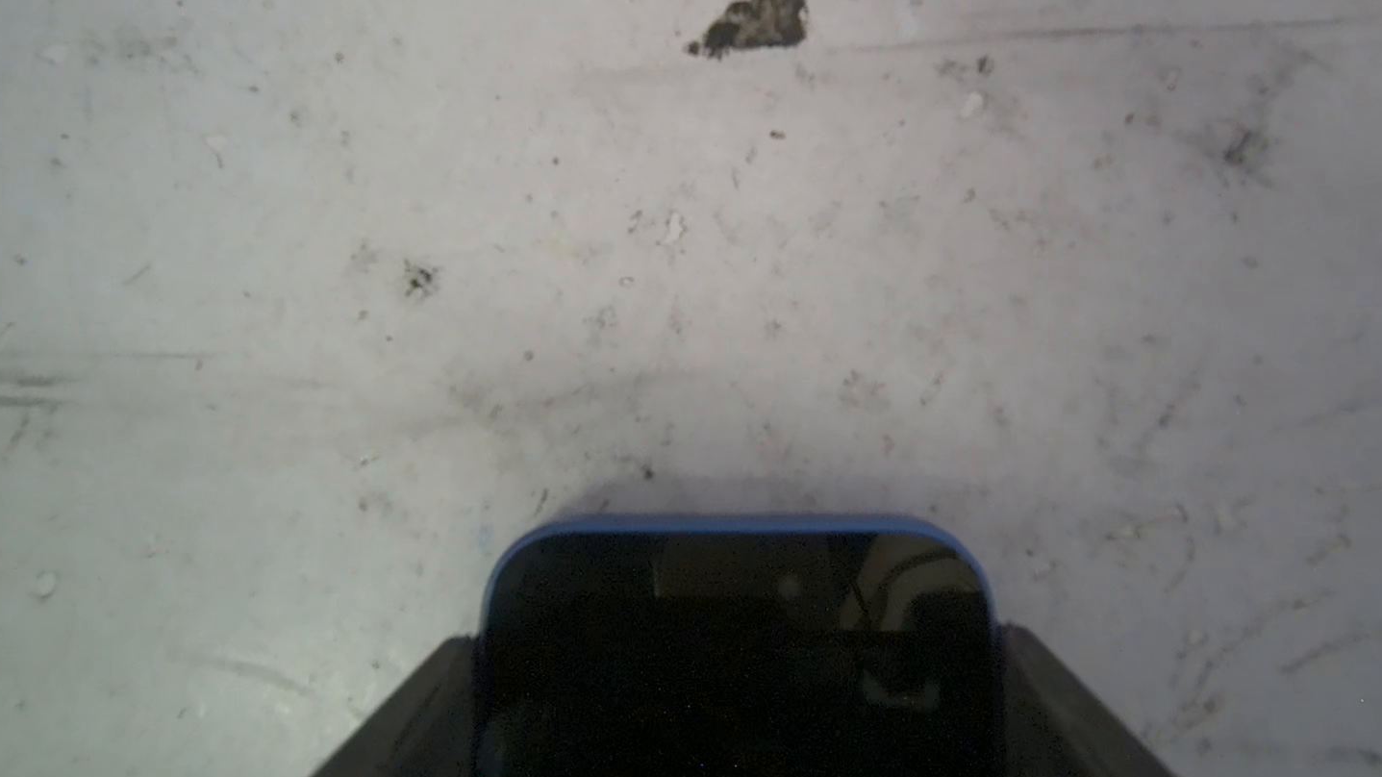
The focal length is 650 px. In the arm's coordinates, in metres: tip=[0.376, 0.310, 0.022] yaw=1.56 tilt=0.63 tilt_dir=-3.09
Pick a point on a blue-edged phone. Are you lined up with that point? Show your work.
Blue-edged phone: at (737, 681)
Where the gripper would land if it went straight down: (722, 665)
Gap right in the image: about 0.003 m
Gap up in the image: about 0.000 m
Image right, in the arm's axes = (cos(yaw), sin(yaw)) = (cos(1.56), sin(1.56)) = (0.011, 1.000)
Image up, in the arm's axes = (-sin(yaw), cos(yaw)) = (-1.000, 0.011)
Move = gap right * image right + gap up * image up = 0.003 * (0.011, 1.000) + 0.000 * (-1.000, 0.011) = (0.000, 0.003) m
Goal = tip + move = (0.376, 0.310) + (0.000, 0.003) = (0.376, 0.313) m
Length of the move = sqrt(0.000^2 + 0.003^2) = 0.003 m
Lined up (within 0.02 m)? 0.003 < 0.02, so yes
